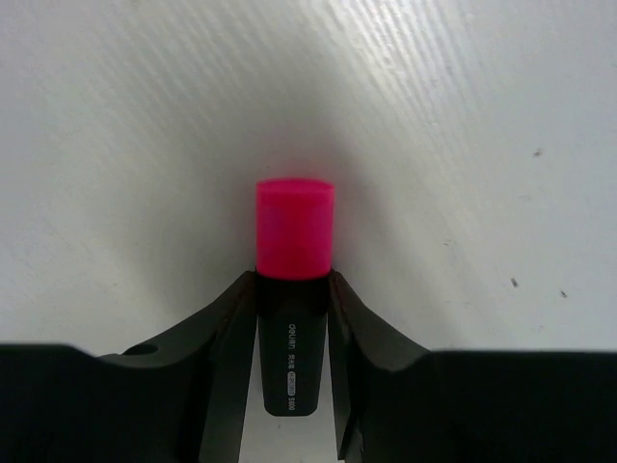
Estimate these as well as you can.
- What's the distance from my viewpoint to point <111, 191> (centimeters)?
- approximately 13.7 cm
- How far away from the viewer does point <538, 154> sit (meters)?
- approximately 0.130 m
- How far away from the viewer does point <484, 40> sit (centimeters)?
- approximately 11.6 cm
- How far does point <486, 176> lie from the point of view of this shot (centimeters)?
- approximately 13.3 cm
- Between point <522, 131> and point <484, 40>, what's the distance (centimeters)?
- approximately 3.3 cm
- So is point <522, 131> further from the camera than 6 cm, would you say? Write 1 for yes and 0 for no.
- 1
